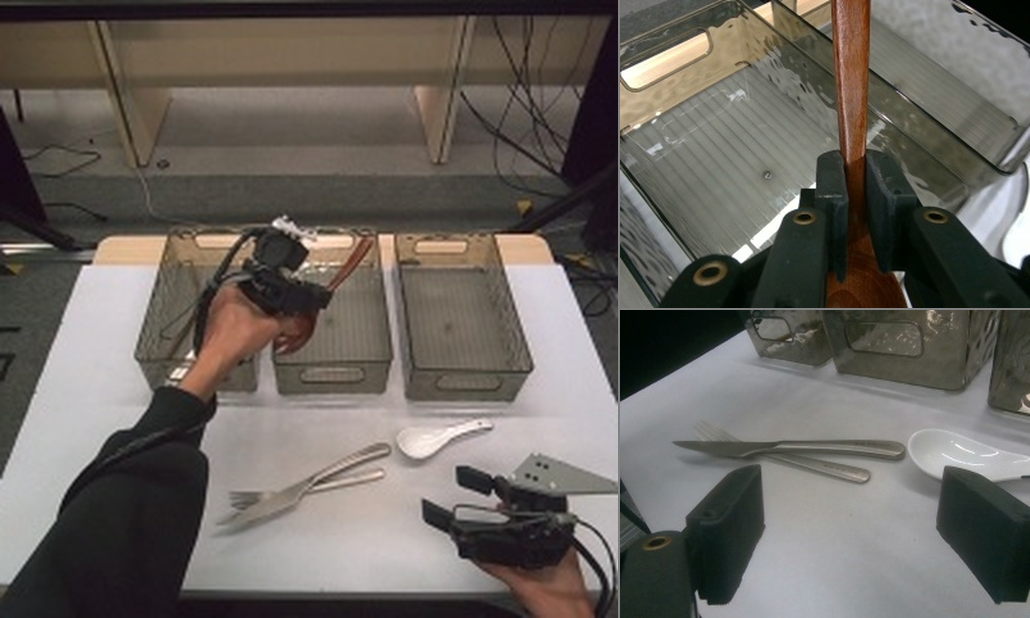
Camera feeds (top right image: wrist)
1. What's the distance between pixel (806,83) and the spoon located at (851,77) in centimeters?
17.3 centimetres
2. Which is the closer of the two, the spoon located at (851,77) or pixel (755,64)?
The spoon located at (851,77)
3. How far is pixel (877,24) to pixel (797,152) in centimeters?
21.9 centimetres
